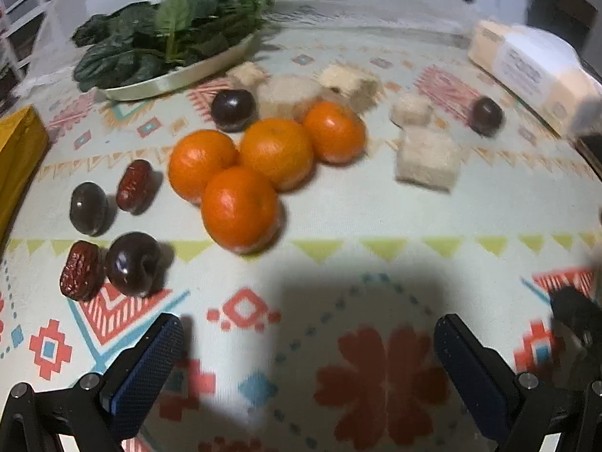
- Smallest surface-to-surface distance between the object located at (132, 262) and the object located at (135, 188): 3 cm
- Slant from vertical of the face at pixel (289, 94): 85 deg
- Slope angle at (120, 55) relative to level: 49 deg
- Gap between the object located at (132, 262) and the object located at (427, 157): 12 cm
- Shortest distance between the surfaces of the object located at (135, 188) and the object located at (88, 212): 1 cm
